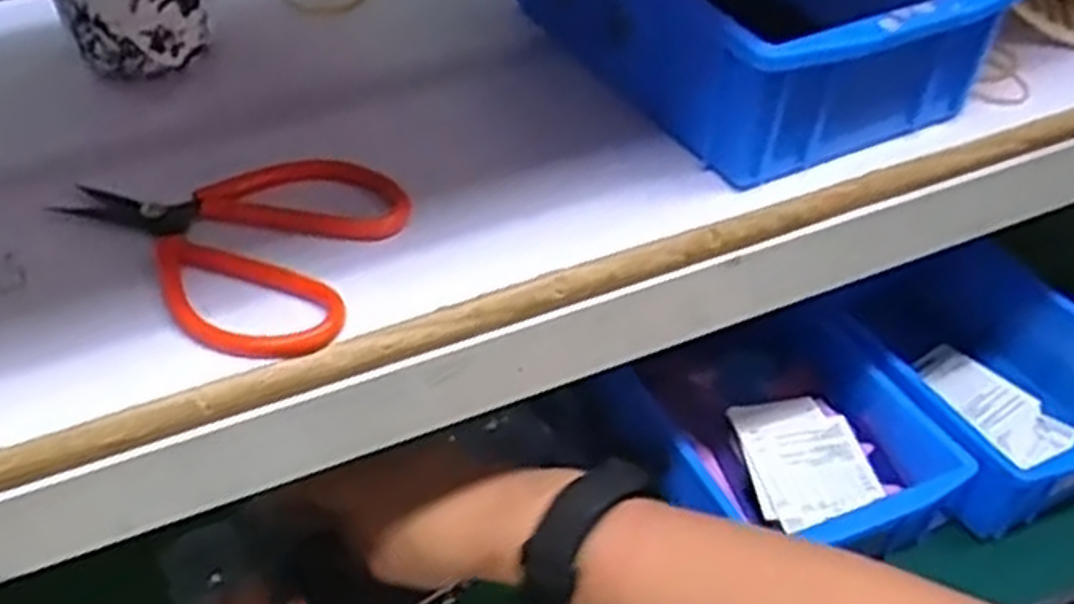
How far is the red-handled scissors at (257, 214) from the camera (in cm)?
38.2
